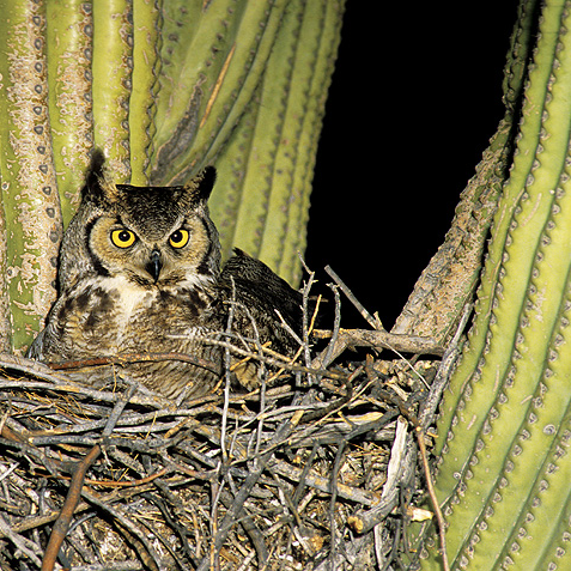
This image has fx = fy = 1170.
Operator: Measure the width of the great horned owl from the image. Use centimeters.
Robot: 27 centimeters.
Operator: Which of the stick nest or the great horned owl is the shorter distance from the camera?
Robot: The stick nest.
Operator: Tell me the width of the twig seen at (380, 342) in the real world. Use centimeters.
Robot: 2 centimeters.
Operator: How far off is the twig seen at (380, 342) from whoever took this picture (centimeters)?
Robot: 132 centimeters.
